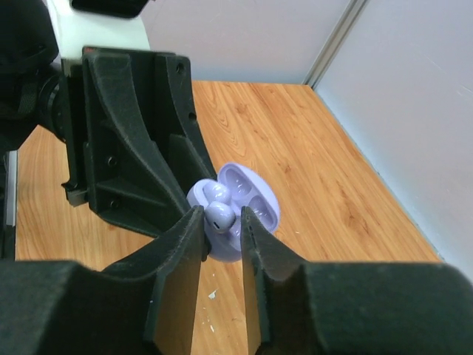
Measured at the fingertips, my distance to the pale purple earbud near (220,217) is 0.1 in.
To be in line with the pale purple charging case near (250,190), the fingertips should slide 0.6 in right.
The axial distance from the jaws to the pale purple charging case is 0.7 in.
